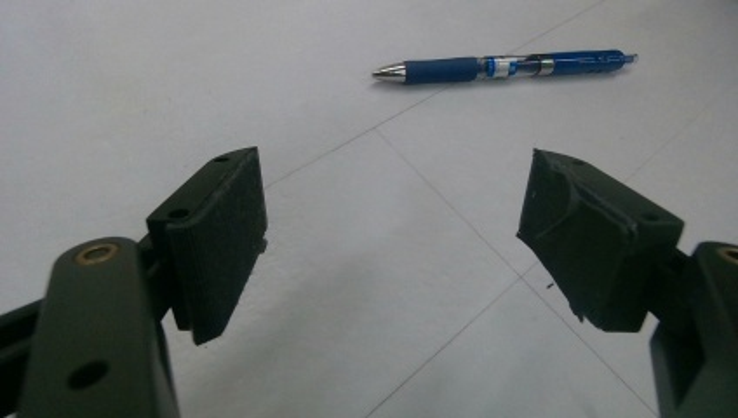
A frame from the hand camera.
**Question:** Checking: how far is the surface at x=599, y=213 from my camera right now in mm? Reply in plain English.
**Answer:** Around 79 mm.

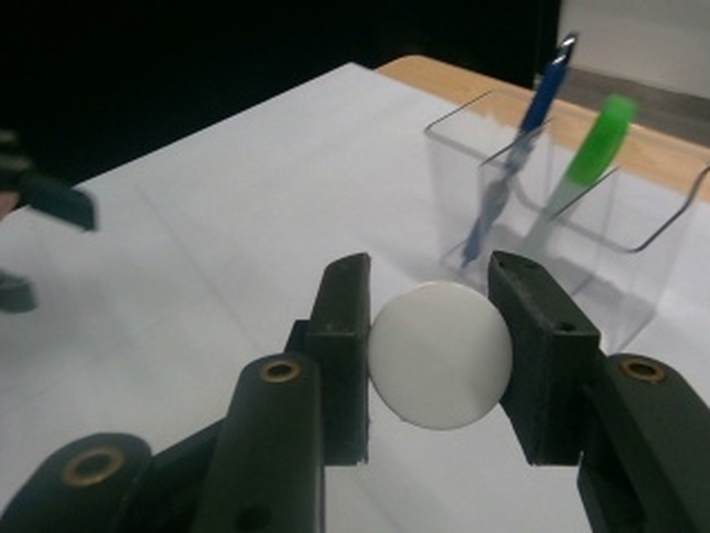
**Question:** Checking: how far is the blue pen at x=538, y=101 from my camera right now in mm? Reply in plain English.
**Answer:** Around 253 mm.

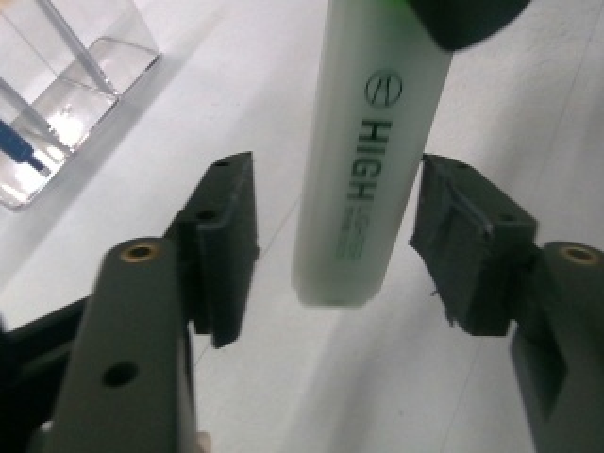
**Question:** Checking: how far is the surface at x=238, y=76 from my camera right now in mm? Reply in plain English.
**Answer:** Around 234 mm.

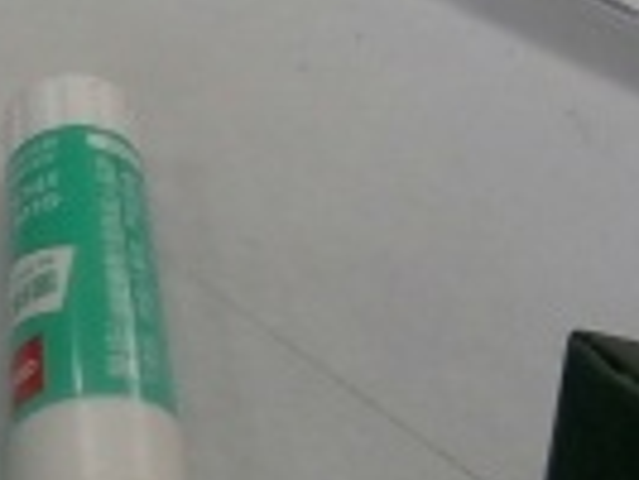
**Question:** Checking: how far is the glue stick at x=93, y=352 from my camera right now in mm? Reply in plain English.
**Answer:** Around 148 mm.

